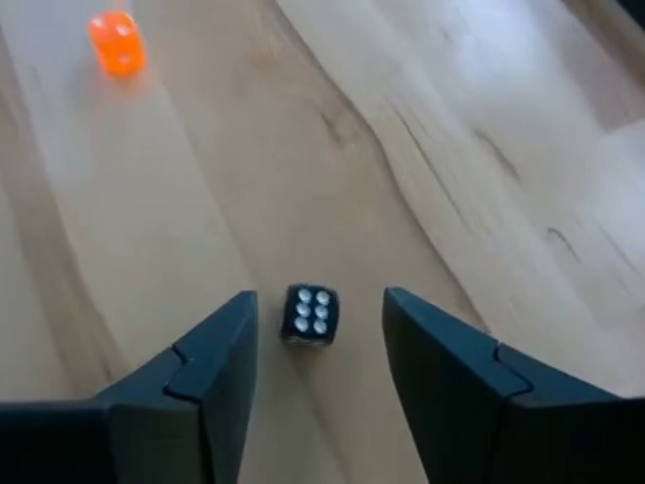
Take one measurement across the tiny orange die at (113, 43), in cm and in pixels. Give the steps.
True size ~ 1.5 cm
Opposite edges: (96, 50), (140, 34)
Apparent size = sqrt((140 - 96)**2 + (50 - 34)**2) = 47 px
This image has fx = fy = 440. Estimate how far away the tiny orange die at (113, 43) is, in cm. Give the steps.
Depth = focal length * true size / apparent size = 440 * 1.5 / 47 = 14.0 cm
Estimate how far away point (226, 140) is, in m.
0.142
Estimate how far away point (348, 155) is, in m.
0.143
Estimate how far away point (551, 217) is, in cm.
14.0
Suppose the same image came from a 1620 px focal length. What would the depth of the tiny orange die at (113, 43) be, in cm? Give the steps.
Depth = focal length * true size / apparent size = 1620 * 1.5 / 47 = 51.7 cm
